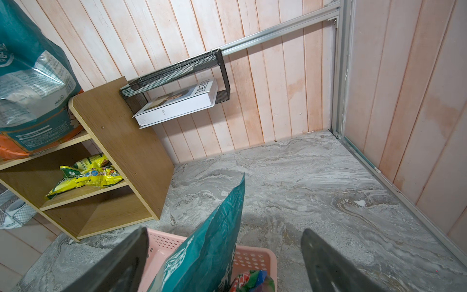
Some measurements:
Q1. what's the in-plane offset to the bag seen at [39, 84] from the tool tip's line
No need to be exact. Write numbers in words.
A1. left: three hundred fifty-four millimetres, up: forty-four millimetres

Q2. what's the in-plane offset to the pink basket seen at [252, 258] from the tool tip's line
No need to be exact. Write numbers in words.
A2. right: fifty-four millimetres, down: two hundred forty-five millimetres

